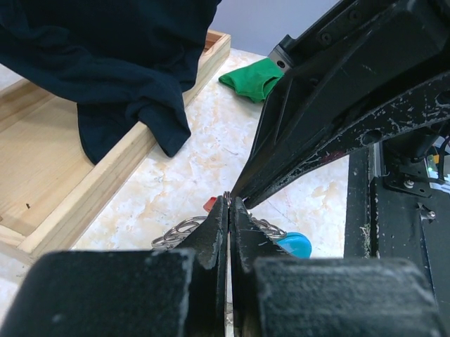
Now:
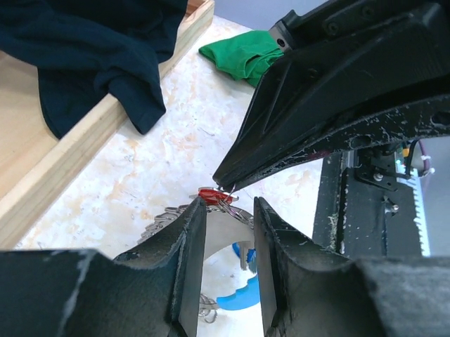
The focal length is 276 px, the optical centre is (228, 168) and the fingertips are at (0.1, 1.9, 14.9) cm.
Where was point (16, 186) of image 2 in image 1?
[59, 205]
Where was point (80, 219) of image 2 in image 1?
[115, 237]
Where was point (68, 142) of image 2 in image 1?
[104, 165]
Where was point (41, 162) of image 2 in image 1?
[81, 183]
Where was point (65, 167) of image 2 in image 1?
[101, 188]
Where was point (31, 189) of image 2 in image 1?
[72, 207]
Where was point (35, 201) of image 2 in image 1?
[76, 219]
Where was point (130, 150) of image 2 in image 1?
[159, 172]
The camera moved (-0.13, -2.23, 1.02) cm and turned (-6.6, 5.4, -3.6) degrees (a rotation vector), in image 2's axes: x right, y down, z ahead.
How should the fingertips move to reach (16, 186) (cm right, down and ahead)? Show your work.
Same point in image 1: (59, 205)
Lens distortion: small
Corrected for the turn = (59, 205) rotated by (6.6, -5.4, 3.6) degrees = (21, 162)
Shift in y = 162 - 186 = -24 px
Pixels from centre = 162 - 168 = -6 px
Depth = (focal length · move down - pixels from centre · move ahead) / shift = (276 · (-2.23) - (-6) · 1.02) / (-24) = (-615.48 - (-6.12)) / (-24) = -609.36 / (-24) = 25.4 cm
Right of the camera ≈ -19.8 cm
Down from the camera ≈ 1.6 cm
Offset = (right, down, depth) - fingertips = (-19.8, 1.6, 25.4) - (0.1, 1.9, 14.9) = (-19.9, -0.3, 10.5) cm
Would closing now pinch that exact spot? no
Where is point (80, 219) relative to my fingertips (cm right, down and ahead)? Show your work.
Same point in image 1: (115, 237)
Lens distortion: small
Corrected for the turn = (115, 237) rotated by (6.6, -5.4, 3.6) degrees = (83, 198)
Shift in y = 198 - 219 = -21 px
Pixels from centre = 198 - 168 = 30 px
Depth = (focal length · move down - pixels from centre · move ahead) / shift = (276 · (-2.23) - 30 · 1.02) / (-21) = (-615.48 - 30.6) / (-21) = -646.08 / (-21) = 30.8 cm
Right of the camera ≈ -16.7 cm
Down from the camera ≈ 5.7 cm
Offset = (right, down, depth) - fingertips = (-16.7, 5.7, 30.8) - (0.1, 1.9, 14.9) = (-16.8, 3.8, 15.9) cm
Would closing now pinch that exact spot? no
